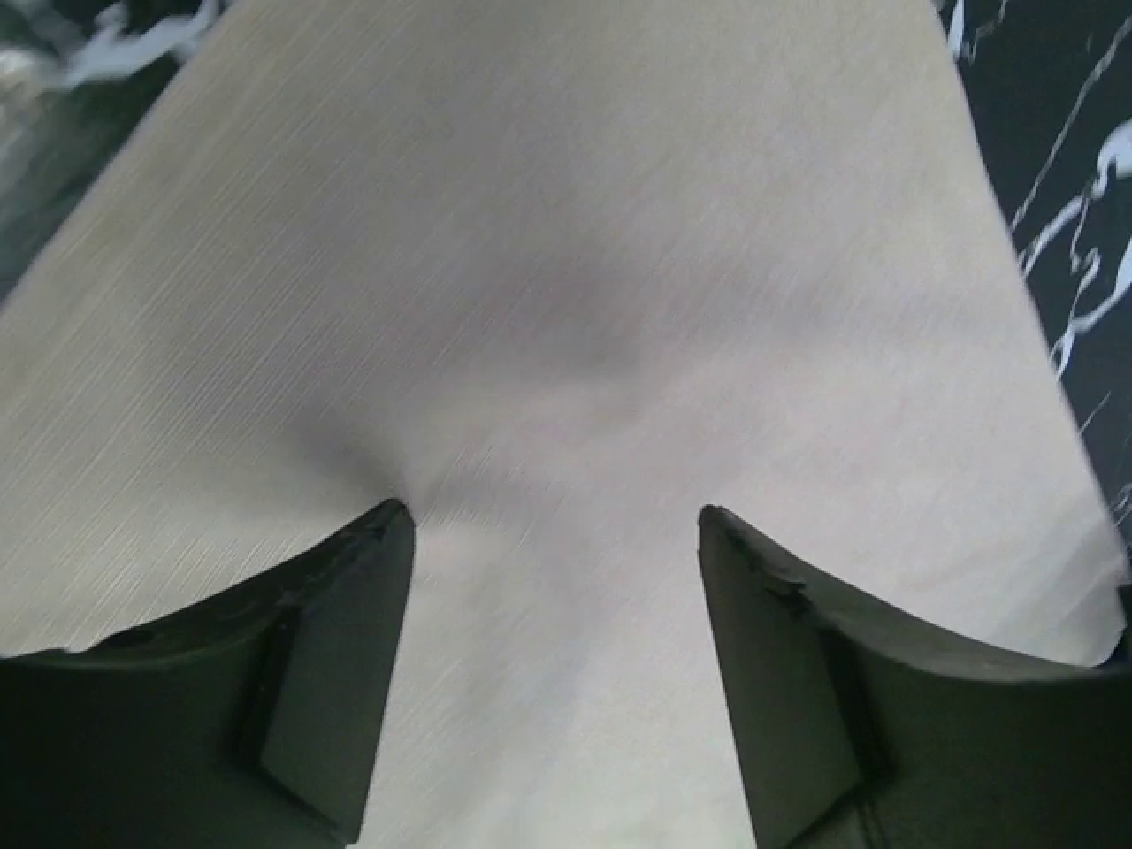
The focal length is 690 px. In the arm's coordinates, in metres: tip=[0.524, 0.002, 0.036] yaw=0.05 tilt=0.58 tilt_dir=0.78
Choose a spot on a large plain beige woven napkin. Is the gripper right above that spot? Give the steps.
Large plain beige woven napkin: pixel (563, 275)
Going straight down, the gripper lands at: (523, 475)
Gap right in the picture ≈ 0.009 m
Gap up in the picture ≈ 0.048 m
Picture right, in the arm's axes = (cos(yaw), sin(yaw)) = (cos(0.05), sin(0.05)) = (0.999, 0.050)
Picture up, in the arm's axes = (-sin(yaw), cos(yaw)) = (-0.050, 0.999)
Move = gap right × picture right + gap up × picture up = 0.009 × (0.999, 0.050) + 0.048 × (-0.050, 0.999) = (0.007, 0.048) m
Goal = tip + move = (0.524, 0.002) + (0.007, 0.048) = (0.531, 0.050) m
Distance to move = √(0.007² + 0.048²) = 0.049 m
Lined up (within 0.02 m)? 0.049 ≥ 0.02, so no
